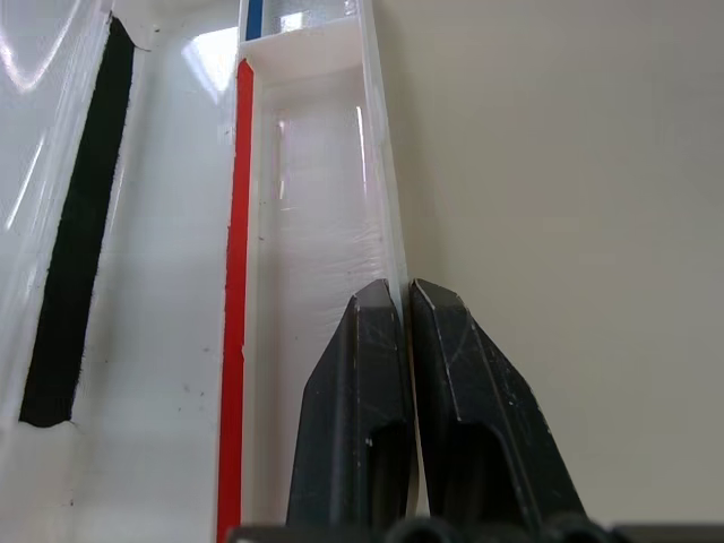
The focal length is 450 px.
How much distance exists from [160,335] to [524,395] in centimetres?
8.7

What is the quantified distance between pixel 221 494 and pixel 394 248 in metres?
0.062

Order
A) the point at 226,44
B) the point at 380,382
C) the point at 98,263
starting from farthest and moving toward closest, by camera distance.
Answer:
the point at 226,44
the point at 98,263
the point at 380,382

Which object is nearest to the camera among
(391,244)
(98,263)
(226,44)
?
(391,244)

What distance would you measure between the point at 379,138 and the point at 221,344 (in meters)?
0.063

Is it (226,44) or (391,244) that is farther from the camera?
(226,44)

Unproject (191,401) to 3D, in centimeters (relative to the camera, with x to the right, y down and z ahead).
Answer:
(-4.0, 3.0, 10.4)

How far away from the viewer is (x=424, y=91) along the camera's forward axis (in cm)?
12.8

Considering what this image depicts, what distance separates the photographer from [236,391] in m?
0.098

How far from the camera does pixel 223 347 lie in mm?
104

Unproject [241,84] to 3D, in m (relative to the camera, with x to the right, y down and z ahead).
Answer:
(-0.035, -0.055, 0.130)

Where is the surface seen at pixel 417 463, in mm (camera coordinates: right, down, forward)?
(9, 31, 72)

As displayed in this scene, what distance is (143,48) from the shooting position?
0.143 m

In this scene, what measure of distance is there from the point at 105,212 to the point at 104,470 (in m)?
0.067

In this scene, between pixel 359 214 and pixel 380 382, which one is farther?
pixel 359 214

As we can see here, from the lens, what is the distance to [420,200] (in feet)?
0.379

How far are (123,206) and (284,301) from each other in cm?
5.6

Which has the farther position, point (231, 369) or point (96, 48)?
point (96, 48)

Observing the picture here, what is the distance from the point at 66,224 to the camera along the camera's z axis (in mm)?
114

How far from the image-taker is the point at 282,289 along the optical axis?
4.38 inches

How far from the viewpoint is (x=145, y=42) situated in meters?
0.143

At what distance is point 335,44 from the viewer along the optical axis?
13.2 centimetres
